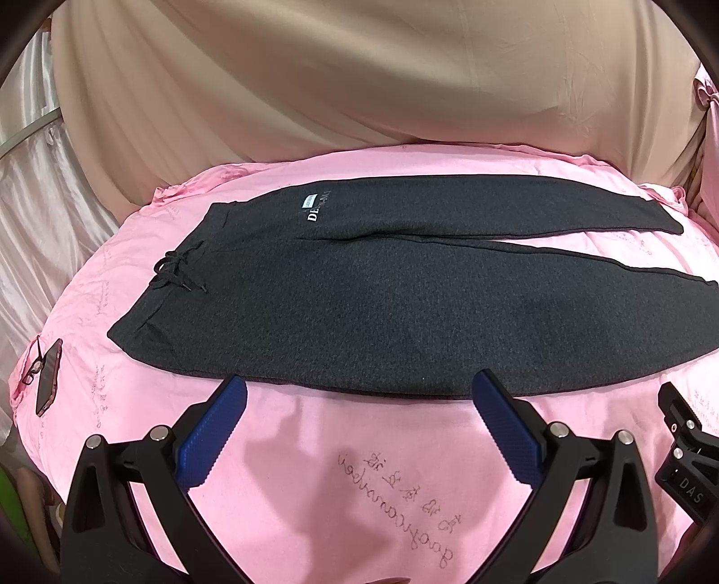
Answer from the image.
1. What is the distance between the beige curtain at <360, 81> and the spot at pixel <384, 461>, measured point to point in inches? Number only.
19
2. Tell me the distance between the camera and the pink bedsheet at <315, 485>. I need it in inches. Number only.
6
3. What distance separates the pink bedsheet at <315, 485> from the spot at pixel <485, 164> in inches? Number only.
21
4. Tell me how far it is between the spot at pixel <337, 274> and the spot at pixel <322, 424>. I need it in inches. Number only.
6
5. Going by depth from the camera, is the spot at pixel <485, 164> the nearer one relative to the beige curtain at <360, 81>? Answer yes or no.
No
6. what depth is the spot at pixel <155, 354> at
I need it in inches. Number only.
9
